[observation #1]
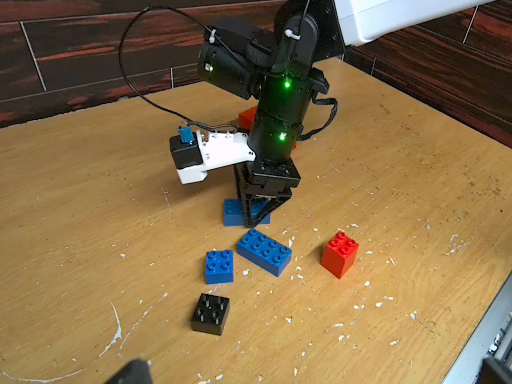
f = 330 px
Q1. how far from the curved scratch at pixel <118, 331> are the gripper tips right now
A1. From the fingertips, the distance to the curved scratch at pixel <118, 331> comes to 325 millimeters.

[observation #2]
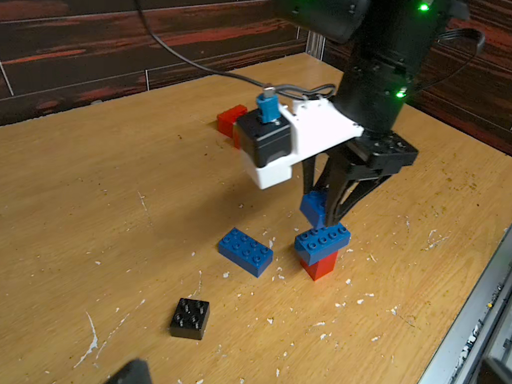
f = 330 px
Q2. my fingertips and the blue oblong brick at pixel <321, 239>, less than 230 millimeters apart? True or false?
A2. False

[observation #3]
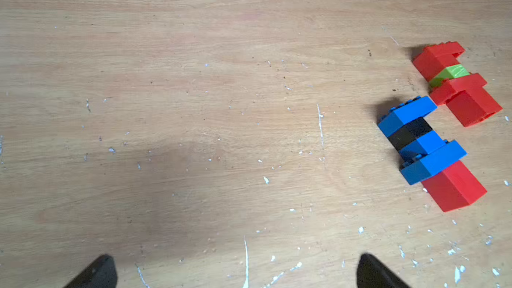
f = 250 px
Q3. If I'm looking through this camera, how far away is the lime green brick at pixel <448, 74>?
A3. The depth of the lime green brick at pixel <448, 74> is 343 millimeters.

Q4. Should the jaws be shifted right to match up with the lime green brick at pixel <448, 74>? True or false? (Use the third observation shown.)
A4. True

